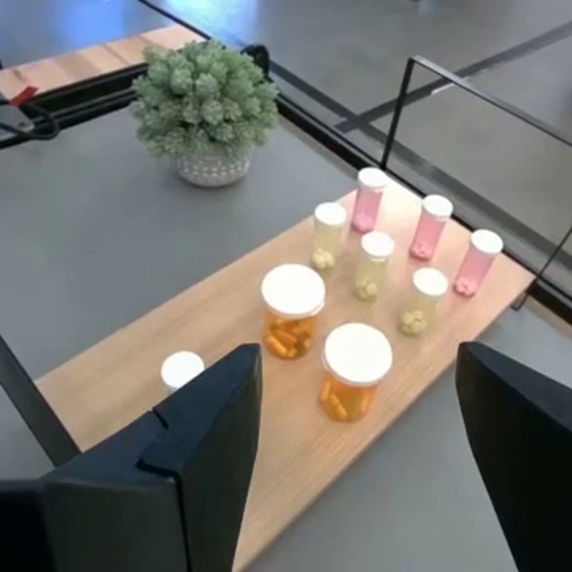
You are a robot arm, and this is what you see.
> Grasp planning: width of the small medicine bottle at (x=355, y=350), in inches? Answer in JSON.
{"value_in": 1.6}
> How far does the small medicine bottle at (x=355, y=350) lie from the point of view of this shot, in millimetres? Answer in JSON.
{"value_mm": 338}
